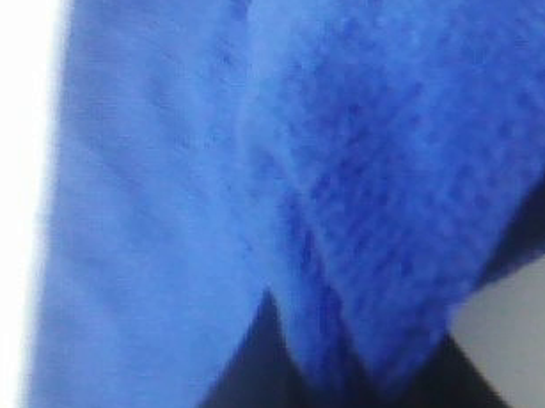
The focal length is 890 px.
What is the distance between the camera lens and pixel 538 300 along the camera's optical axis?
192 mm

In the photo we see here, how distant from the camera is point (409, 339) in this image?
9.6 centimetres

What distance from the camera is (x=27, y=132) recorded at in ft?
0.949

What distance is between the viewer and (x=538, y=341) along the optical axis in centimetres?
19.3

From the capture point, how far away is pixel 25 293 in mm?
297

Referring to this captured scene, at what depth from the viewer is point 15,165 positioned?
29.5cm

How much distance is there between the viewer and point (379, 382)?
97 millimetres

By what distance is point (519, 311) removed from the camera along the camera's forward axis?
0.640 ft

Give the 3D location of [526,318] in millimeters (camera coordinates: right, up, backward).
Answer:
(55, -25, -194)

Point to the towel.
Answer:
(402, 43)
